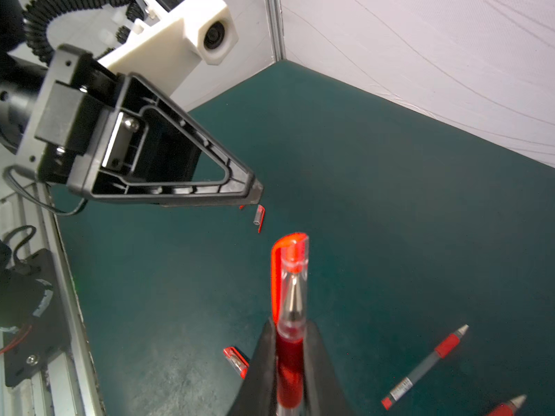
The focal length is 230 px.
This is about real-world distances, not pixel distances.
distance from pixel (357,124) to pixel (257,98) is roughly 29.6 centimeters
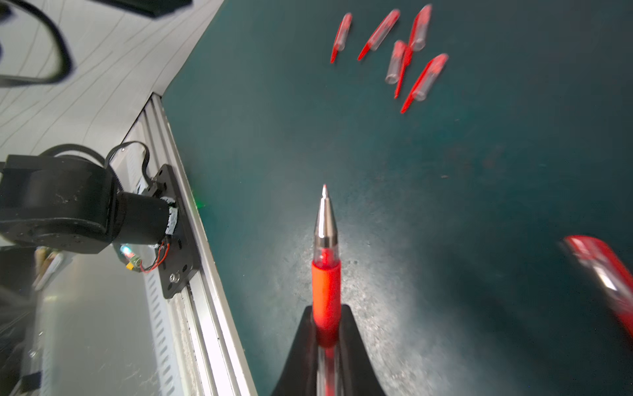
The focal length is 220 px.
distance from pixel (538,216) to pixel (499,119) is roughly 6.7 centimeters
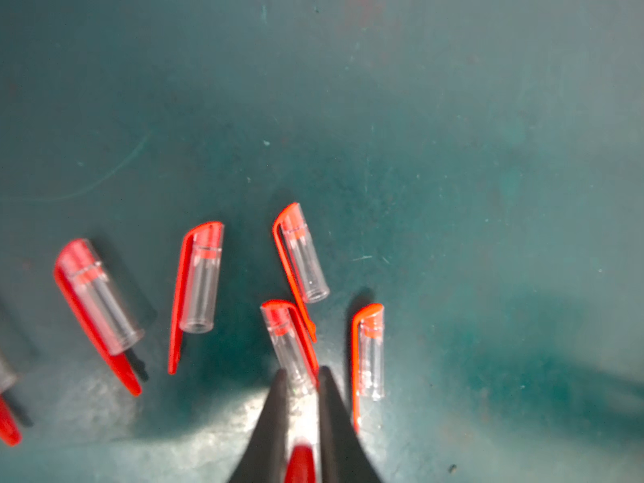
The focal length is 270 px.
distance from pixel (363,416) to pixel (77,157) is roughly 14.5 centimeters
